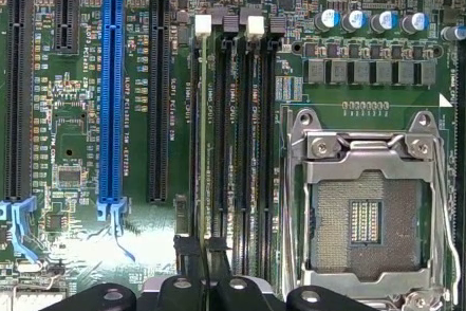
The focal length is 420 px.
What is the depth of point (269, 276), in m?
0.188
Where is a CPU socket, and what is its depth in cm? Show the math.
Position in the image: (367, 212)
Opposite edges: (282, 216), (448, 219)
Apparent size = sqrt((448 - 282)**2 + (219 - 216)**2) = 166 px
Physical size ~ 7.6 cm
Distance = focal length * physical size / apparent size = 420 * 7.6 / 166 = 19.2 cm
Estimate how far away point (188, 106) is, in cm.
18.9
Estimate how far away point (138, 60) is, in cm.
18.8
